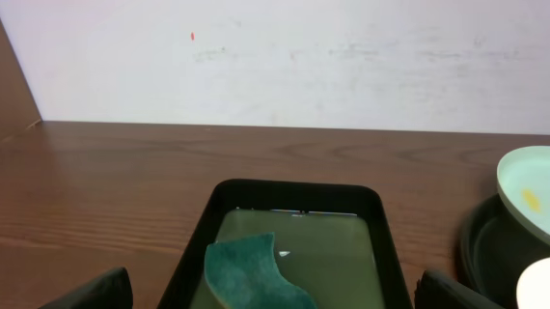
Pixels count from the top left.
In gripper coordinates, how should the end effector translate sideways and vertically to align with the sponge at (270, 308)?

Left by 0.2 centimetres, down by 12.6 centimetres

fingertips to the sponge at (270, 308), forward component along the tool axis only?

Approximately 9.9 centimetres

